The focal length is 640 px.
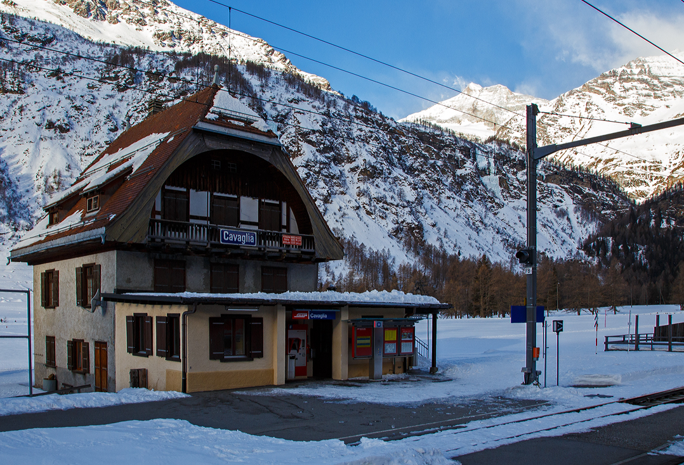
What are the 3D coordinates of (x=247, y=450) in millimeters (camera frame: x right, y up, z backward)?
(-1636, -3782, -11154)

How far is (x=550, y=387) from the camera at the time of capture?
20.7m

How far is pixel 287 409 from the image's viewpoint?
17059mm

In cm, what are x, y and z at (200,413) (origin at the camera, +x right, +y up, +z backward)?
(-361, -461, -1633)

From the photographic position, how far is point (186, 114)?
28.7m

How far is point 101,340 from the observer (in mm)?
25591

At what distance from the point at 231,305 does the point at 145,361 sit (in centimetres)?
440

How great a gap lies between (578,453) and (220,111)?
831 inches

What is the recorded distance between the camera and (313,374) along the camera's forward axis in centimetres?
2647

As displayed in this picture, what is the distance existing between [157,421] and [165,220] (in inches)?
478

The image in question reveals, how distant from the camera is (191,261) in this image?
26.3 metres

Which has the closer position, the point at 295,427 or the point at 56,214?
the point at 295,427

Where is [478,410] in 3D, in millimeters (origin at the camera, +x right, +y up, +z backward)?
(3492, -4570, -16684)

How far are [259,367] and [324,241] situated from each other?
9.02 metres

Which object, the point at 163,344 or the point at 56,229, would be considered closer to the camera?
the point at 163,344

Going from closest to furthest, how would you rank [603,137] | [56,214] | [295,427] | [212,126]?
[295,427]
[603,137]
[212,126]
[56,214]

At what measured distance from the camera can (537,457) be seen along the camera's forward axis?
11.0 meters

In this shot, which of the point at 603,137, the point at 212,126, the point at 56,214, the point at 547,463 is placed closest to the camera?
the point at 547,463

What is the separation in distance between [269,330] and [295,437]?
10.4 metres

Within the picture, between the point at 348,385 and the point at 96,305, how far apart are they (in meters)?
10.5

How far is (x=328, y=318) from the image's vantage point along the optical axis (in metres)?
24.3

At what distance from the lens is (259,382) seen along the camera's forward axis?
22.7m

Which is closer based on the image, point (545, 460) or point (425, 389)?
point (545, 460)
